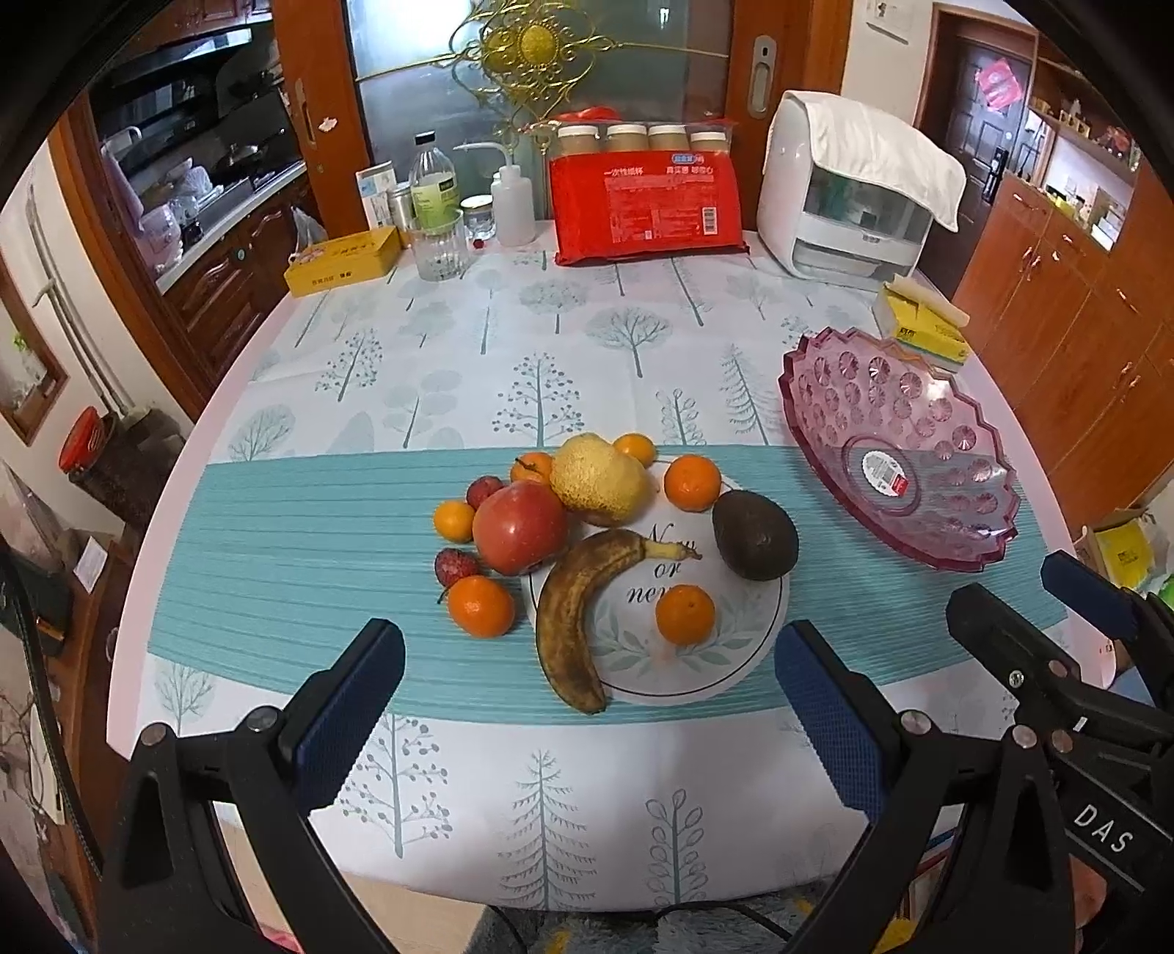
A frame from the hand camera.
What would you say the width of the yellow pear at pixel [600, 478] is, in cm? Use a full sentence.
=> In reality, the yellow pear at pixel [600, 478] is 4.9 cm wide.
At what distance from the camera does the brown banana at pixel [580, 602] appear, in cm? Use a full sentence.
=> The brown banana at pixel [580, 602] appears at a camera distance of 28.8 cm.
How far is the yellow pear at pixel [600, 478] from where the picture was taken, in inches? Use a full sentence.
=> From the lens, the yellow pear at pixel [600, 478] is about 11.7 in away.
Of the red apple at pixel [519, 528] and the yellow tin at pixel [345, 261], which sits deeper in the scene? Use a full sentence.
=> Of the red apple at pixel [519, 528] and the yellow tin at pixel [345, 261], the one with the larger depth is the yellow tin.
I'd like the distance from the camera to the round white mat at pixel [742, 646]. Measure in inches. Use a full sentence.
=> In this image, the depth of the round white mat at pixel [742, 646] is roughly 11.6 in.
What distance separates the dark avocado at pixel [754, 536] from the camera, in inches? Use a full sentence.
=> The estimated depth of the dark avocado at pixel [754, 536] from the camera is 11.4 in.
